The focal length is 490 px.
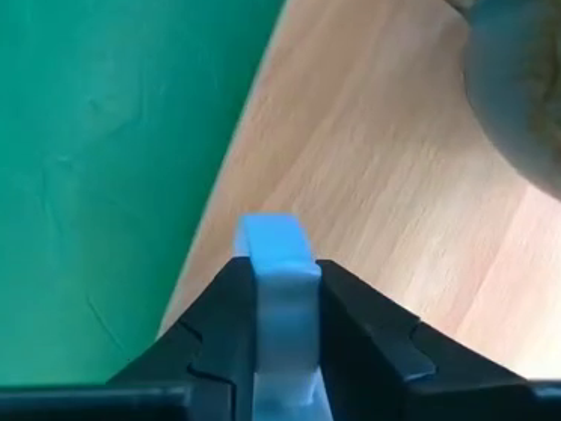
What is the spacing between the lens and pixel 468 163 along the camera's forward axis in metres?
0.183

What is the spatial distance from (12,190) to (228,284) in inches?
5.87

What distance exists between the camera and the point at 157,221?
0.691 ft

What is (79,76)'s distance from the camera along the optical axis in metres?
0.193

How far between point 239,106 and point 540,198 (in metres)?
0.123

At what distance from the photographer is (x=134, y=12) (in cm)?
19.1

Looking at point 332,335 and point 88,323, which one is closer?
point 332,335

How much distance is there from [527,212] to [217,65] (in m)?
0.134

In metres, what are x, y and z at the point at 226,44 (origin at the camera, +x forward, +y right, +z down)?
(0.200, -0.022, -0.069)

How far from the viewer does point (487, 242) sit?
0.628 feet

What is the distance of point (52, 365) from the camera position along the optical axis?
21.6 centimetres

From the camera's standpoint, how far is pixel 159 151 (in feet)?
0.671

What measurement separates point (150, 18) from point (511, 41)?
0.448 feet

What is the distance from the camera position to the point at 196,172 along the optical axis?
0.209m

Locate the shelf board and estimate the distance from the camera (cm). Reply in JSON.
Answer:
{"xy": [401, 230], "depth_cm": 18.4}

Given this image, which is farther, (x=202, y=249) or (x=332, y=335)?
(x=202, y=249)

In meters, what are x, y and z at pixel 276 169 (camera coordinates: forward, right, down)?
(0.171, -0.002, -0.014)

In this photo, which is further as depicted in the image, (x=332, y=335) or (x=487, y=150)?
(x=487, y=150)
